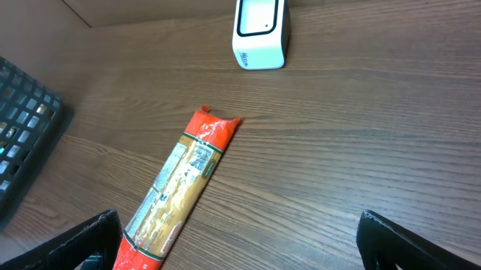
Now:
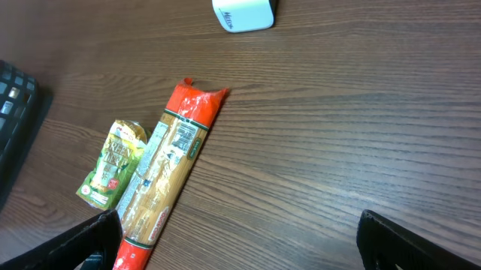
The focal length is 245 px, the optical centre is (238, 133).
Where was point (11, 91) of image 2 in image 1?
[39, 107]
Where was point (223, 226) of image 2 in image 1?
[232, 242]
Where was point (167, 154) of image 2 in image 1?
[184, 172]
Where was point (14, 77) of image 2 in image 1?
[44, 95]
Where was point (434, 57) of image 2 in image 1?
[418, 102]
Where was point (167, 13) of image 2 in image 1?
[188, 49]
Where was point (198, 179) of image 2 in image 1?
[210, 197]
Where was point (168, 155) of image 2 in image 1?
[185, 173]
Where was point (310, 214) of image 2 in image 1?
[312, 233]
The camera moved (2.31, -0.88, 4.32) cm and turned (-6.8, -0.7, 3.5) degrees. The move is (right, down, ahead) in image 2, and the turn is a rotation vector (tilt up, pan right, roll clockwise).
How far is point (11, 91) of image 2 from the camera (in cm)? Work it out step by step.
In image 1: (39, 107)
Lens distortion: small
Without the rotation = (39, 107) rotated by (6.8, 0.7, -3.5) degrees = (39, 90)
Shift in x = 39 - 11 = 28 px
Pixels from centre = 39 - 238 = -199 px
Depth = (focal length * move right - pixels from centre * move ahead) / shift = (245 * 2.31 - (-199) * 4.32) / 28 = (565.95 - (-859.68)) / 28 = 1425.63 / 28 = 50.9 cm
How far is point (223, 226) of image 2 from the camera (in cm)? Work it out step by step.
In image 1: (232, 242)
Lens distortion: small
Without the rotation = (232, 242) rotated by (6.8, 0.7, -3.5) degrees = (241, 209)
Shift in x = 241 - 223 = 18 px
Pixels from centre = 241 - 238 = 3 px
Depth = (focal length * move right - pixels from centre * move ahead) / shift = (245 * 2.31 - 3 * 4.32) / 18 = (565.95 - 12.96) / 18 = 552.99 / 18 = 30.7 cm
